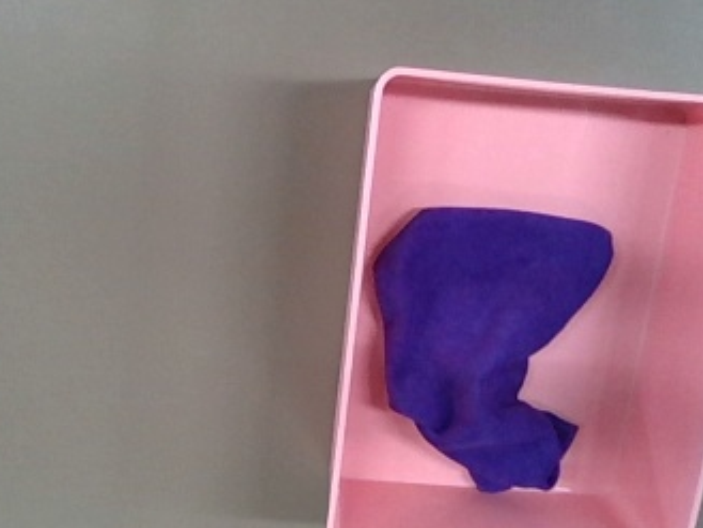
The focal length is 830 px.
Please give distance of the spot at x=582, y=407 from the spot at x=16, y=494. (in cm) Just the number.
43.6

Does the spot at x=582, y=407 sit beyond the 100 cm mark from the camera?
No.

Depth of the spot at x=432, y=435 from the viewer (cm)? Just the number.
59.1

